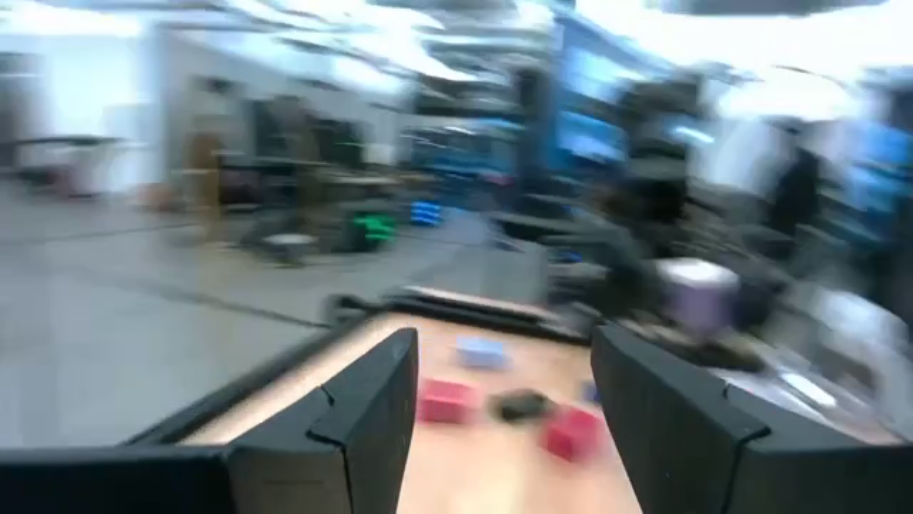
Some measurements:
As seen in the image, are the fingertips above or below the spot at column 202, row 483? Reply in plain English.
In the image, the fingertips are above the spot at column 202, row 483.
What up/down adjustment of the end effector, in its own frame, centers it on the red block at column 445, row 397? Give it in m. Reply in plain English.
The gripper should go 0.252 m down.
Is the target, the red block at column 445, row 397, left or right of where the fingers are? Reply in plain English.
Left!
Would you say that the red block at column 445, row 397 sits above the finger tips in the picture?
No.
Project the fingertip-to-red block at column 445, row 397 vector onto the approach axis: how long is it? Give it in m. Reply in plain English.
Still 0.322 m.
